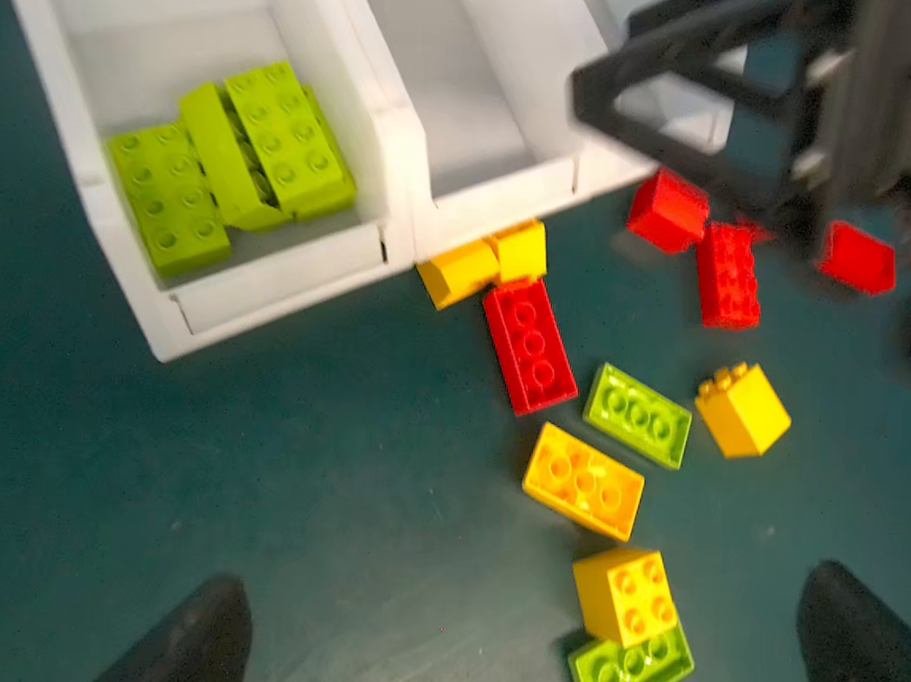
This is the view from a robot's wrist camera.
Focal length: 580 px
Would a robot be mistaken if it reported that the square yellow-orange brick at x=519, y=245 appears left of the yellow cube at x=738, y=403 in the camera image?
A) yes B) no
B
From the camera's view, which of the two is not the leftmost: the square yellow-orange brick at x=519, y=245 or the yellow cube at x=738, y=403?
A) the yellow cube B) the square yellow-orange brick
A
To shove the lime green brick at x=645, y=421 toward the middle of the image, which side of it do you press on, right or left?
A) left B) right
B
